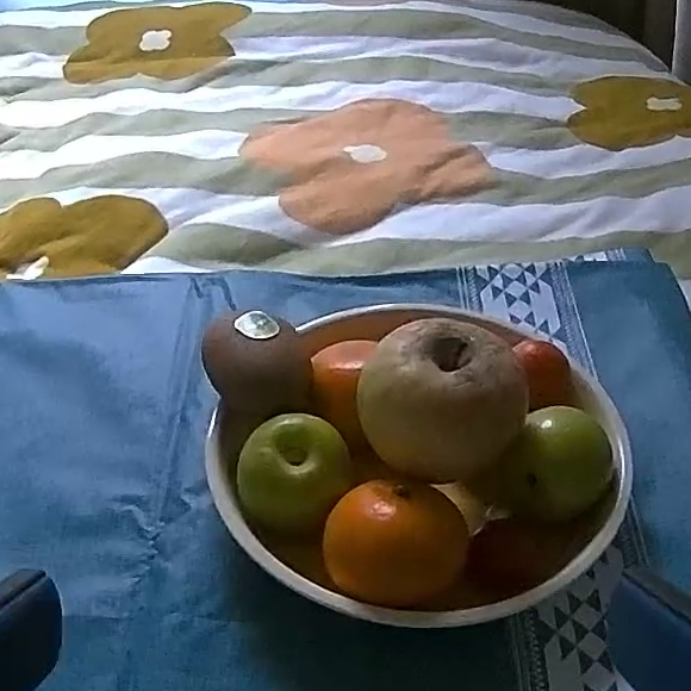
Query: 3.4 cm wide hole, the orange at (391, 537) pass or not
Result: Nope
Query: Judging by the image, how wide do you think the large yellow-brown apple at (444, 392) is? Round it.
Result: The true width of the large yellow-brown apple at (444, 392) is 7 cm.
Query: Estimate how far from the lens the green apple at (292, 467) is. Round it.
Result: From where the picture was taken, the green apple at (292, 467) is about 38 cm away.
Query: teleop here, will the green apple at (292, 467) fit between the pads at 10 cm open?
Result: Yep
